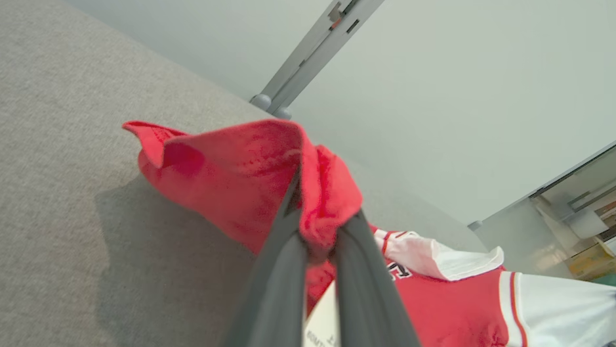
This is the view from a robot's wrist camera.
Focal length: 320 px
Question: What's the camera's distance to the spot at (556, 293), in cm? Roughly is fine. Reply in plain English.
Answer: Approximately 27 centimetres.

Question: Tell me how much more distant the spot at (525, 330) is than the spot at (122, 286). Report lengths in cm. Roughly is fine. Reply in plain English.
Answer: by 5 centimetres

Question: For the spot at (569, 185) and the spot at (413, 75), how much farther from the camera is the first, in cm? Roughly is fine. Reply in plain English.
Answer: 285 centimetres farther.

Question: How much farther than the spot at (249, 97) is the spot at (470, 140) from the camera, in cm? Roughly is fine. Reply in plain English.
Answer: The spot at (470, 140) is 19 centimetres farther back.

